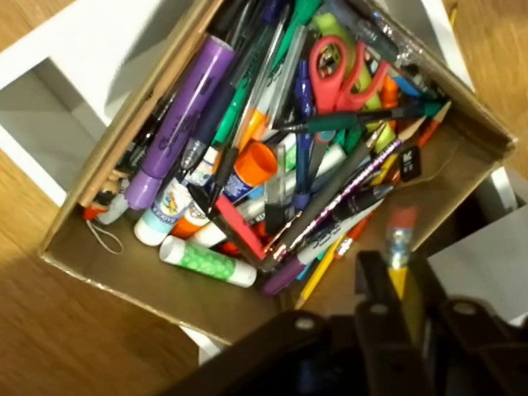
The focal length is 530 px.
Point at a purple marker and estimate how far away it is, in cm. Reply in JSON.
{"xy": [211, 62], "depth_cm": 29.8}
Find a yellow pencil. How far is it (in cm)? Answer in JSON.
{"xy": [326, 260], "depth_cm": 41.3}
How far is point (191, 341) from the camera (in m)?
1.101
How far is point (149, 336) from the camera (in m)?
1.078
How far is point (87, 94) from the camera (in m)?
0.481
